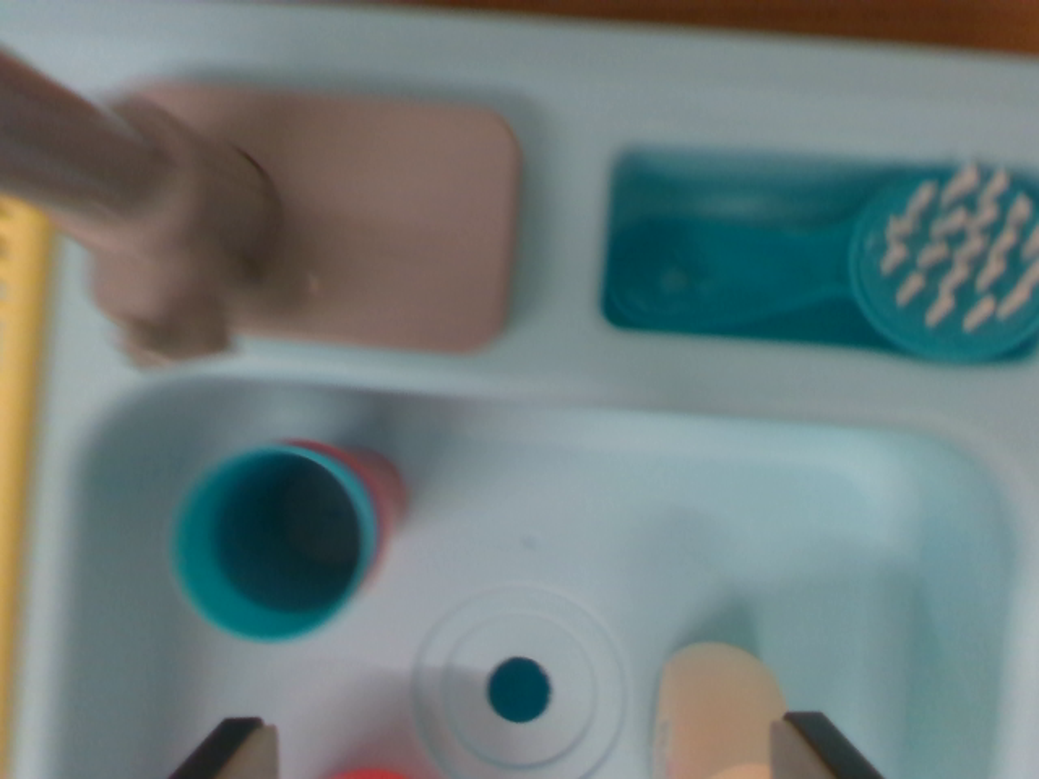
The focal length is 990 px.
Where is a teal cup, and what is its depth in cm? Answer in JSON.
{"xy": [268, 544], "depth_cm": 24.6}
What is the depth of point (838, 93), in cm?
20.3
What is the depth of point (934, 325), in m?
0.199
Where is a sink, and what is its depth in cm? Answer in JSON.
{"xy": [909, 520], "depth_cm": 25.7}
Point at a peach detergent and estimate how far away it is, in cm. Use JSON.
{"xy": [718, 706], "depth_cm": 22.8}
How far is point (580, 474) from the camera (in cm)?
27.1
